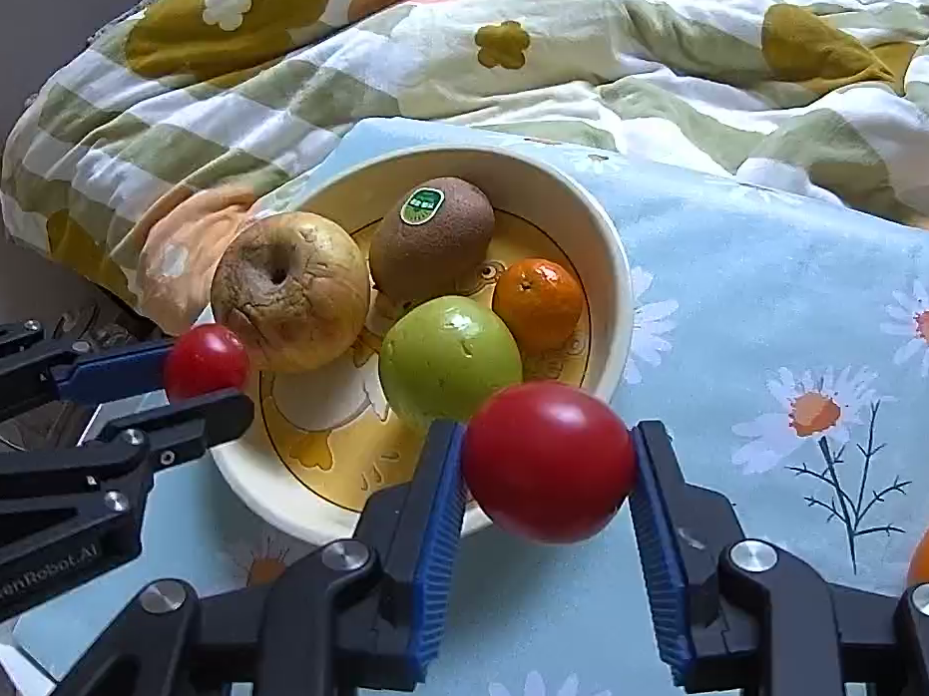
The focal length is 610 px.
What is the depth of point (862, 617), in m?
0.064
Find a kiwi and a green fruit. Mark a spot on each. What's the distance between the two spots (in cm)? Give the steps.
Kiwi: at (432, 237), depth ≈ 26.6 cm
Green fruit: at (449, 354), depth ≈ 21.1 cm
Difference in the image plane ≈ 4.8 cm
Depth difference = 26.6 − 21.1 = 5.5 cm
Distance = √(difference in the image plane² + depth difference²) = √(4.8² + 5.5²) = 7.3 cm
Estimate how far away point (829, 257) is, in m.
0.269
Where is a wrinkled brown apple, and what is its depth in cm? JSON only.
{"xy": [293, 277], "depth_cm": 23.7}
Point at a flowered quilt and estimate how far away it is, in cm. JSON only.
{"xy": [715, 12], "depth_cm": 62.0}
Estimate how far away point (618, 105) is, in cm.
61.2
